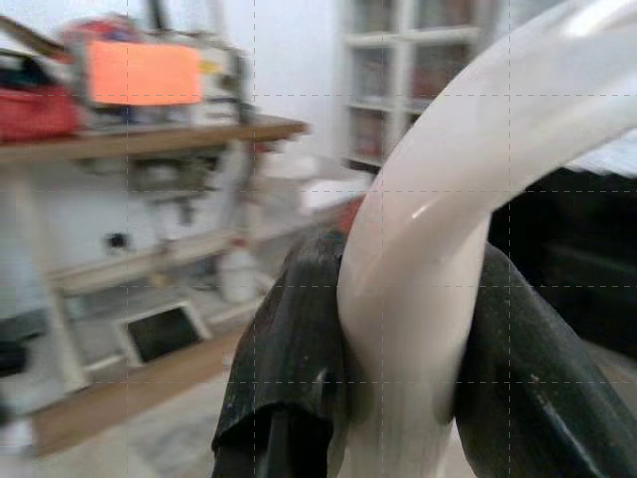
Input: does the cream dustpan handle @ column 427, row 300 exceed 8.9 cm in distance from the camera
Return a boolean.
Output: false
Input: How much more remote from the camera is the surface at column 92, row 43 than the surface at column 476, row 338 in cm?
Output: roughly 83 cm
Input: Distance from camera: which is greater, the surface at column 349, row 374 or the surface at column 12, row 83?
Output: the surface at column 12, row 83
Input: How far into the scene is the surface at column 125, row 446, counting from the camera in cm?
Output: roughly 90 cm
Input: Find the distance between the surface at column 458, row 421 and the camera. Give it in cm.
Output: roughly 7 cm
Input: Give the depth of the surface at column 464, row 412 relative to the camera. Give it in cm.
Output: roughly 6 cm
